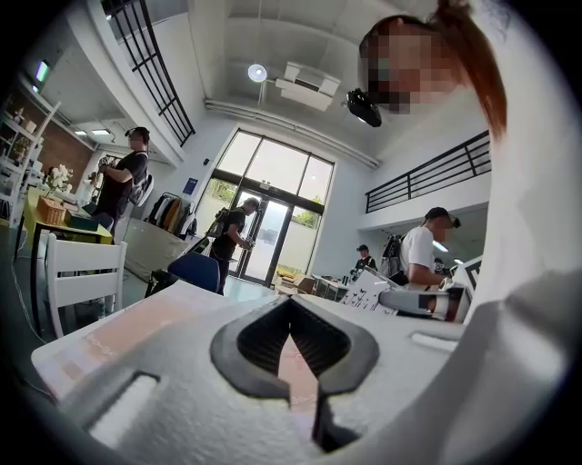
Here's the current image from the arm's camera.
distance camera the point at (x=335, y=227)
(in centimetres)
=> Looks like 392.4 cm.
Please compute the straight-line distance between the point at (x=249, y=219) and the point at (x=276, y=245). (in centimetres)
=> Close to 106.0 cm.
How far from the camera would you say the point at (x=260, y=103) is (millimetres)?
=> It's about 3383 mm away.
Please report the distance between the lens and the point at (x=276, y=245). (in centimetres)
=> 379.7 cm, roughly.
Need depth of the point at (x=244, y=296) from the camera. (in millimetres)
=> That's 2639 mm.
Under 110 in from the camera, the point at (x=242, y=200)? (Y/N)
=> N
